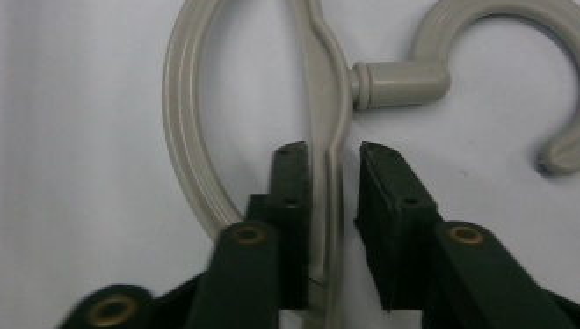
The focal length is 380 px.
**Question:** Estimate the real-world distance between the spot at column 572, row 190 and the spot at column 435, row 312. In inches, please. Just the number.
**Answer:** 2.8

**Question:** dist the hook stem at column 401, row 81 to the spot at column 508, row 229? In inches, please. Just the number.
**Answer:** 2.1

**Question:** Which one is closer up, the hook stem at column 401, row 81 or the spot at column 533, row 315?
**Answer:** spot at column 533, row 315

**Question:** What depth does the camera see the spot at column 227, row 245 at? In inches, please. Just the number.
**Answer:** 2.6

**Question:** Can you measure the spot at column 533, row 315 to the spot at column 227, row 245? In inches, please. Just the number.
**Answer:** 1.8

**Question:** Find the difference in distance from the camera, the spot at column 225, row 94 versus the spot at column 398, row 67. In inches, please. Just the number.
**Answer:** 1.0

